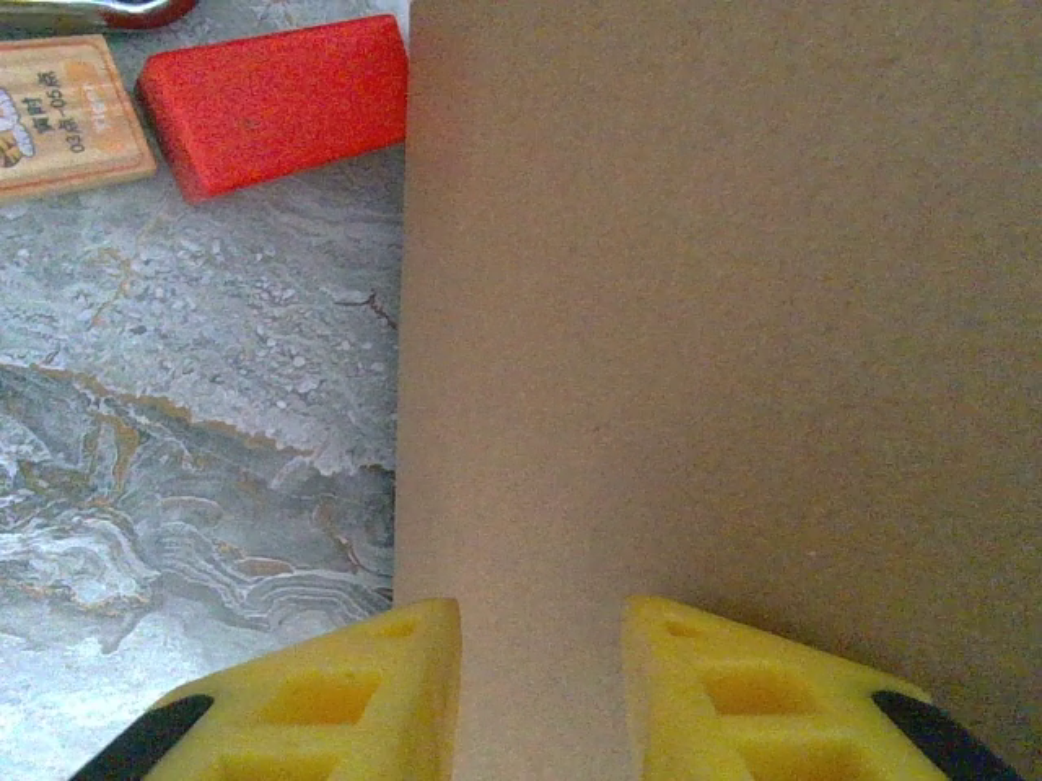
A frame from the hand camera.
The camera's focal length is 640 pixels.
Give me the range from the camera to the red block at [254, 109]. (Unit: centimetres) 14.3 cm
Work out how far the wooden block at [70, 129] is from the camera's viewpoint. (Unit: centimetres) 13.6 cm
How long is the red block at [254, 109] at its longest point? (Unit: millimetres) 61 mm
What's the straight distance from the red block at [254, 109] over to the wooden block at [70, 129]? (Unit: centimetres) 3.8 cm
